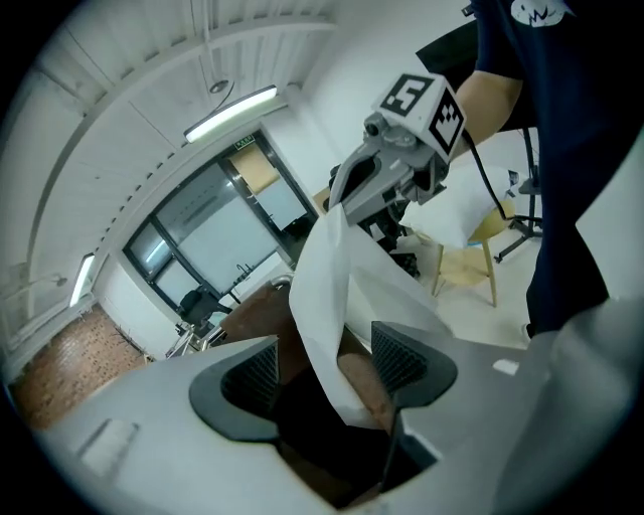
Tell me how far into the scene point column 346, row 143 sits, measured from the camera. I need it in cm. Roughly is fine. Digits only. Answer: 212
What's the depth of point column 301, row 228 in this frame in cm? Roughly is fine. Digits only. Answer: 298
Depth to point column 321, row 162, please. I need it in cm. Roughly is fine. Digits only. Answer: 253
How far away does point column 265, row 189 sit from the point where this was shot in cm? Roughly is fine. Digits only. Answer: 256
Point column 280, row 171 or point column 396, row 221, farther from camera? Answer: point column 280, row 171
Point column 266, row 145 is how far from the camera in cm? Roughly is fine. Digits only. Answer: 238
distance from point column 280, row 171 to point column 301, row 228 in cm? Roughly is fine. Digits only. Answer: 118
